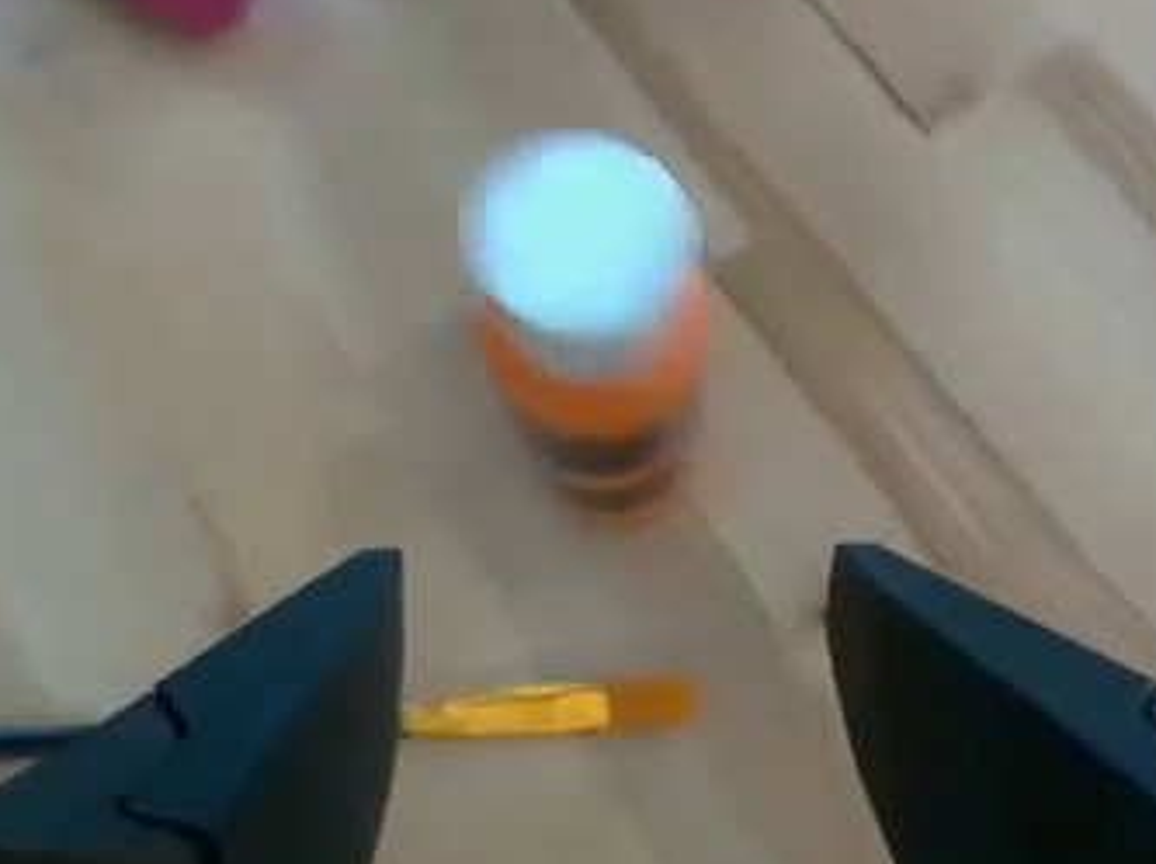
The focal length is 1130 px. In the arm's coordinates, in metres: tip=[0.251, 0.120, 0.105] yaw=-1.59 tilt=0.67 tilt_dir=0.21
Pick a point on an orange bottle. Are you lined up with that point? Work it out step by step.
Orange bottle: pixel (595, 317)
Spot straight below the gripper: (695, 675)
Error right in the picture ≈ -0.007 m
Error up in the picture ≈ 0.037 m
Picture right, in the arm's axes = (cos(yaw), sin(yaw)) = (cos(-1.59), sin(-1.59)) = (-0.019, -1.000)
Picture up, in the arm's axes = (-sin(yaw), cos(yaw)) = (1.000, -0.019)
Move = error right × picture right + error up × picture up = -0.007 × (-0.019, -1.000) + 0.037 × (1.000, -0.019) = (0.037, 0.006) m
New position = tip + move = (0.251, 0.120) + (0.037, 0.006) = (0.288, 0.126) m
Distance to move = √(0.037² + 0.006²) = 0.037 m
Lined up (within 0.02 m)? 0.037 ≥ 0.02, so no
